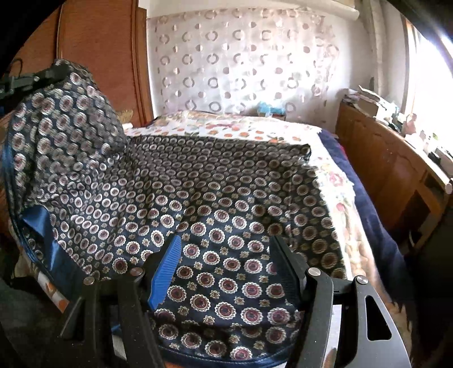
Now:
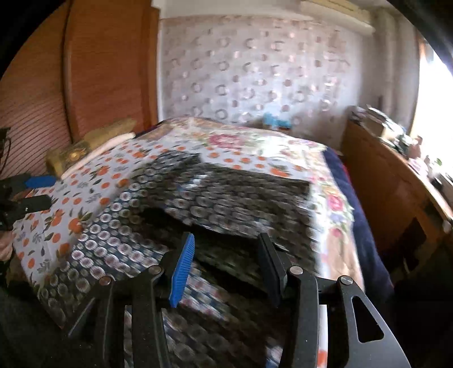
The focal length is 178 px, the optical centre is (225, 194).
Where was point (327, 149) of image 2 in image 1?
[323, 131]
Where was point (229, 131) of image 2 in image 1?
[225, 120]
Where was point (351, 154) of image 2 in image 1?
[346, 137]
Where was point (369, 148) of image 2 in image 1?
[365, 129]
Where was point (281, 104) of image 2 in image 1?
[274, 91]
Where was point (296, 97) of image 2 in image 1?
[288, 83]
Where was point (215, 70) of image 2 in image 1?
[205, 63]
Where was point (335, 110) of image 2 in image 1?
[328, 94]
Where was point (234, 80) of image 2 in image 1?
[225, 72]
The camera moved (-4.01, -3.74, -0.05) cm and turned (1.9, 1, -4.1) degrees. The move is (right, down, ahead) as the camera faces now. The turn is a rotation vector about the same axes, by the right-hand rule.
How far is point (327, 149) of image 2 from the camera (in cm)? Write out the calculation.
Same point in image 1: (323, 131)
Lens distortion: too large to triangulate
Depth by eye ≈ 129.2 cm
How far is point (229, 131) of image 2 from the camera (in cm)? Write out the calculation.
Same point in image 1: (225, 120)
Lens distortion: too large to triangulate
Depth by eye ≈ 136.6 cm
